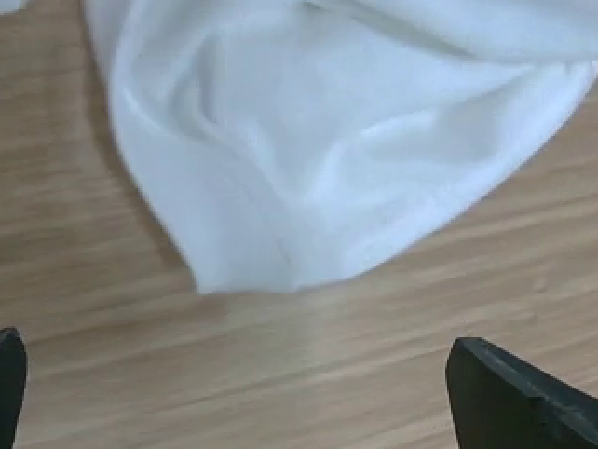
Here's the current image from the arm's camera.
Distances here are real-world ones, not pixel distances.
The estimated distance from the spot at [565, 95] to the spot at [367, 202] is 2.7 in.
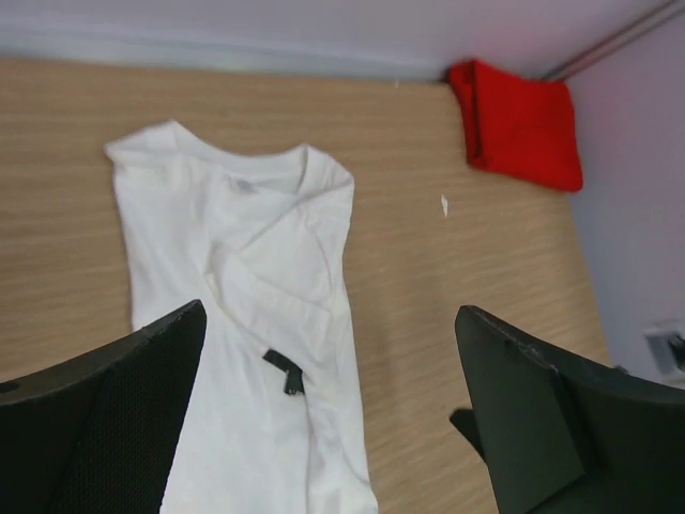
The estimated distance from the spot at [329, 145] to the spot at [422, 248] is 7.3 in.
